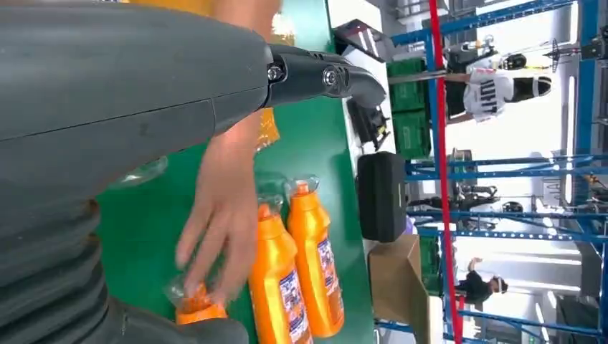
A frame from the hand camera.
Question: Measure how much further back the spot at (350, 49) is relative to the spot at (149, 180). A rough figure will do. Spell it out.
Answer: Fifty-two centimetres

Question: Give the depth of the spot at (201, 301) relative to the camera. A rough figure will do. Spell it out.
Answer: Thirty-three centimetres

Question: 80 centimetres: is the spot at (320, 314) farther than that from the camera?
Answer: No

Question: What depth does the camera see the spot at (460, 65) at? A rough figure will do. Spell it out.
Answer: Three hundred fifty-five centimetres

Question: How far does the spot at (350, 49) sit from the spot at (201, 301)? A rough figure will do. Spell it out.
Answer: Seventy-five centimetres

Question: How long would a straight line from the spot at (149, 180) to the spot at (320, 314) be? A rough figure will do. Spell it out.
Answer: Thirty-eight centimetres

